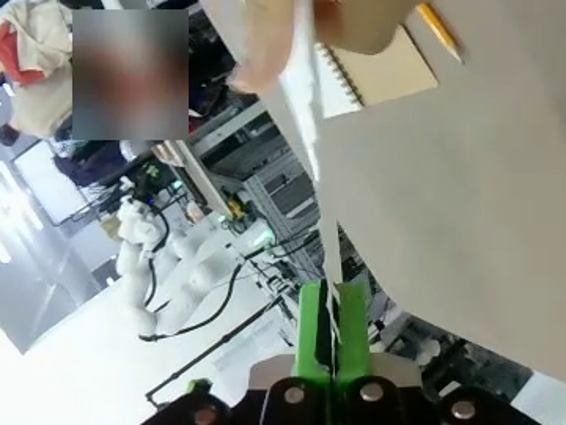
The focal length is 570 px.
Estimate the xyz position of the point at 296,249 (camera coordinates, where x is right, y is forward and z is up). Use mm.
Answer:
(57, 2519, -163)

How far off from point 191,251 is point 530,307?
2265mm

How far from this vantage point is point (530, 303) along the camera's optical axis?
0.50 m

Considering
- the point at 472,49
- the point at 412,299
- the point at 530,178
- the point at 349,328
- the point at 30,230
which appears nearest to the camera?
the point at 349,328

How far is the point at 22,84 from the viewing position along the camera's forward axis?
3560mm

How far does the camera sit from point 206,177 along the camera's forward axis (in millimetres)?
2384

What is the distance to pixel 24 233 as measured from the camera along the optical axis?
4.91 m

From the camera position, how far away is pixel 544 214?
0.40m

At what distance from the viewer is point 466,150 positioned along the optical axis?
437mm

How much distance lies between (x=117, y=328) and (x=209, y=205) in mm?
1813

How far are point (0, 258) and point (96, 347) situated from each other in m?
1.19

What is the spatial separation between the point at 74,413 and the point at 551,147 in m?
4.06

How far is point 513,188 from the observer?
410 mm

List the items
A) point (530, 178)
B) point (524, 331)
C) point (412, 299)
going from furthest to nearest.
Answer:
point (412, 299) > point (524, 331) > point (530, 178)

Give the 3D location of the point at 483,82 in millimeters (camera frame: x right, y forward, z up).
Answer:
(134, 361, 86)

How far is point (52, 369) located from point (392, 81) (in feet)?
13.25

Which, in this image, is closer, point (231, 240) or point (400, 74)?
point (400, 74)

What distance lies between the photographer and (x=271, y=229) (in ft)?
8.15

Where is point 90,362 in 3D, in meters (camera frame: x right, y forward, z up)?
(-1.392, 3.879, -1.085)

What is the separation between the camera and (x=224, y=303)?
100.75 inches

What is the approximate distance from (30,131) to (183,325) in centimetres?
211.3

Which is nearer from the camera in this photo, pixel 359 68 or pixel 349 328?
pixel 349 328

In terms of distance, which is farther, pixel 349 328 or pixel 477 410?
pixel 349 328
